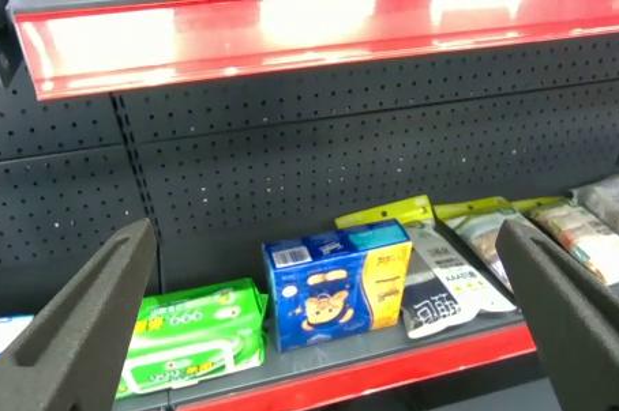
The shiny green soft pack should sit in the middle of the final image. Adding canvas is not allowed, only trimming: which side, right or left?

right

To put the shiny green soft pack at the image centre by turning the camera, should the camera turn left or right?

left

